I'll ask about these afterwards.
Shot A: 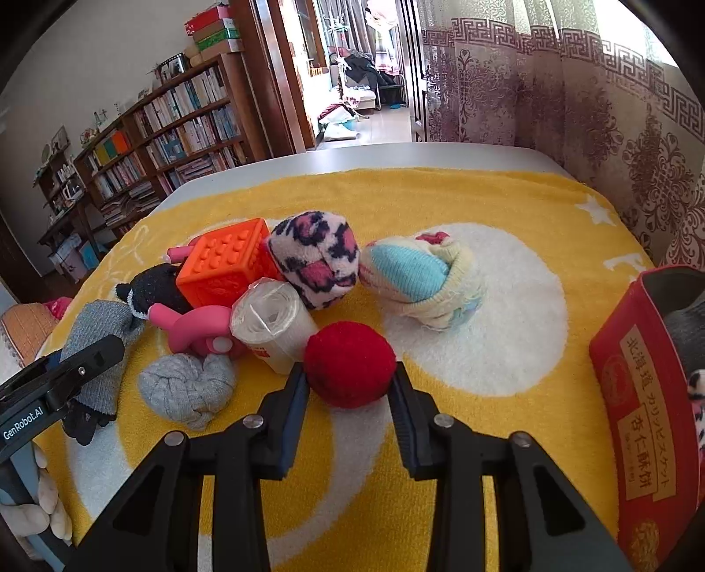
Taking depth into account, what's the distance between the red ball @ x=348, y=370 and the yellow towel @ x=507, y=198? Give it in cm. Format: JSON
{"answer_cm": 25.2}

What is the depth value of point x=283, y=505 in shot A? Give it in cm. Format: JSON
{"answer_cm": 9.7}

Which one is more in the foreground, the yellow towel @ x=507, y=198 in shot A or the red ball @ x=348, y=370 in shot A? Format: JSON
{"answer": "red ball"}

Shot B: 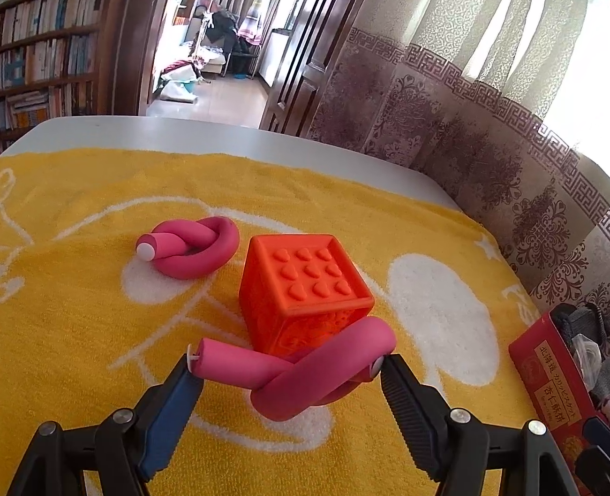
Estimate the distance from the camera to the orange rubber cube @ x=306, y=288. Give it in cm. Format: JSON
{"answer_cm": 13.7}

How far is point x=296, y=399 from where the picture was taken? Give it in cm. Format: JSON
{"answer_cm": 9.3}

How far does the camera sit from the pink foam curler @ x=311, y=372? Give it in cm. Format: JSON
{"answer_cm": 9.2}

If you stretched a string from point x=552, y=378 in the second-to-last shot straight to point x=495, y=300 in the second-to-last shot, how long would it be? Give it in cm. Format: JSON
{"answer_cm": 6.4}

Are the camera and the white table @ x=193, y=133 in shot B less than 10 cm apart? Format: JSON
{"answer": false}

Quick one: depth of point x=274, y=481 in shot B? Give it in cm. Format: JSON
{"answer_cm": 10.1}

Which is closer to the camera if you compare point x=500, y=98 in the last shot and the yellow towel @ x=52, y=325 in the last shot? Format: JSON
{"answer": "yellow towel @ x=52, y=325 in the last shot"}

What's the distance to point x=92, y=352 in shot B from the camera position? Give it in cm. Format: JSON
{"answer_cm": 11.6}

